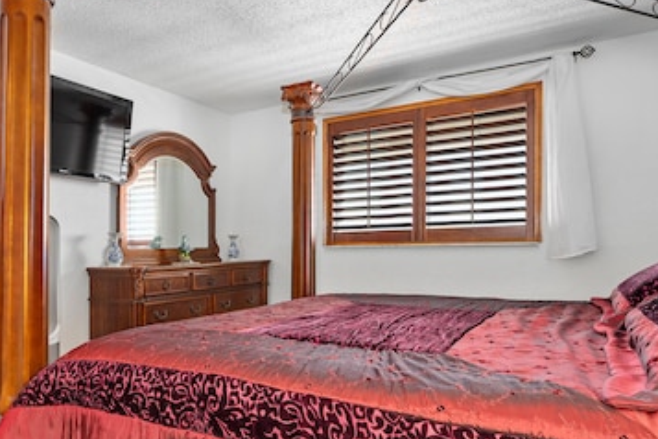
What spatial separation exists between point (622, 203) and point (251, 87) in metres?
2.85

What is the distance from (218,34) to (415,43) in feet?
4.32

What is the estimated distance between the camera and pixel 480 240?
4.07 meters

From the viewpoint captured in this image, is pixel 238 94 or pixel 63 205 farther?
pixel 238 94

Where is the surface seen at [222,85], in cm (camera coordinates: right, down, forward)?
(-92, -111, 427)

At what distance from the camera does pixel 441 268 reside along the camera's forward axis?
421 cm

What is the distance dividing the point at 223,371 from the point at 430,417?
51 centimetres

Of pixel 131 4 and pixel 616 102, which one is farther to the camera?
pixel 616 102

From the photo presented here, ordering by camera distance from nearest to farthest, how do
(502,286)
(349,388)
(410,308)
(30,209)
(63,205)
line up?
(349,388), (30,209), (410,308), (63,205), (502,286)

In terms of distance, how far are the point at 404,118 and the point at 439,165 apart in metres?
0.49

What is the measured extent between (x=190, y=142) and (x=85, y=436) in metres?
3.51

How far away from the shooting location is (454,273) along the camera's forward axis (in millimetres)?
4165

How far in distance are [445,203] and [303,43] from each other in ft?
5.50

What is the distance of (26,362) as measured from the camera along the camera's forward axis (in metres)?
1.41

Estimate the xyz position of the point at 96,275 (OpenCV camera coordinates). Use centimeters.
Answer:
(-170, 41, 348)

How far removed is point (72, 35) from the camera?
311cm

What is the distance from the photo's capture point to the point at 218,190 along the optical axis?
194 inches

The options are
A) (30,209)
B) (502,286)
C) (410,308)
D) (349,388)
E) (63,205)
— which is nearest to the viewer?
(349,388)

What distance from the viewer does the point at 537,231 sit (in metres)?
3.92

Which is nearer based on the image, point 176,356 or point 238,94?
point 176,356

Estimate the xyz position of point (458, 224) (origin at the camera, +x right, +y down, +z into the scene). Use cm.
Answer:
(96, 5, 416)

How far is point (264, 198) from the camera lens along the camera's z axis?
4.99 metres

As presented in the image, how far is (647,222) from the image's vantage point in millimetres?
3688
